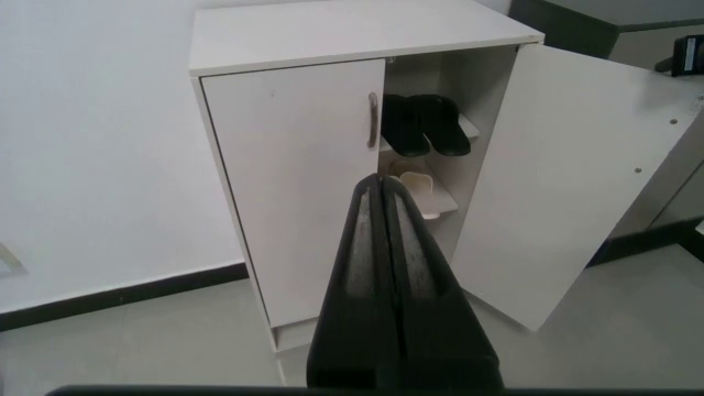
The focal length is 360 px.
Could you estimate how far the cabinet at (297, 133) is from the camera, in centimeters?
~53.6 cm.

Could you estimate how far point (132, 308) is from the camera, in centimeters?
~107.2 cm.

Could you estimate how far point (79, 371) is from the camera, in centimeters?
~95.6 cm.

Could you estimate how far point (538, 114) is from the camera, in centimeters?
~62.0 cm.

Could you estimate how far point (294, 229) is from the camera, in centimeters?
~66.7 cm.

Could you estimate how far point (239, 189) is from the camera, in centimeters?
~56.7 cm.

